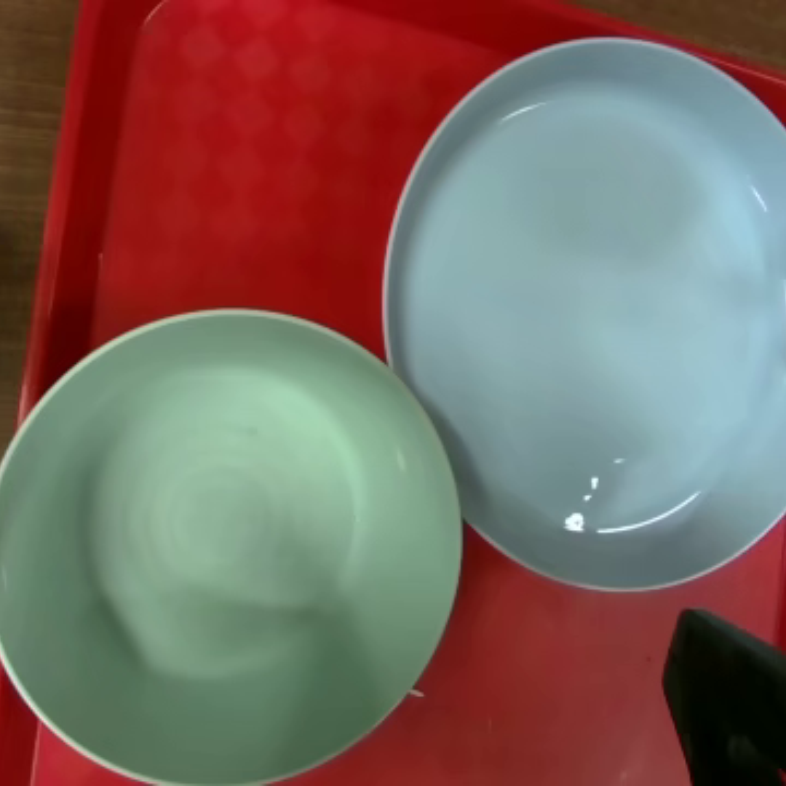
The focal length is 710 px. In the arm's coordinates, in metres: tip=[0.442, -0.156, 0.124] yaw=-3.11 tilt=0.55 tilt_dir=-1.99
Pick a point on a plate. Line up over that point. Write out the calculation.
Plate: at (621, 302)
Going straight down, the gripper lands at: (218, 515)
Error right in the picture ≈ 0.146 m
Error up in the picture ≈ 0.073 m
Picture right, in the arm's axes = (cos(yaw), sin(yaw)) = (cos(-3.11), sin(-3.11)) = (-1.000, -0.032)
Picture up, in the arm's axes = (-sin(yaw), cos(yaw)) = (0.032, -1.000)
Move = error right * picture right + error up * picture up = 0.146 * (-1.000, -0.032) + 0.073 * (0.032, -1.000) = (-0.144, -0.078) m
New position = tip + move = (0.442, -0.156) + (-0.144, -0.078) = (0.298, -0.234) m
Distance to move = sqrt((-0.144)^2 + (-0.078)^2) = 0.164 m
Lined up to begin with (within 0.02 m)? 0.164 >= 0.02, so no
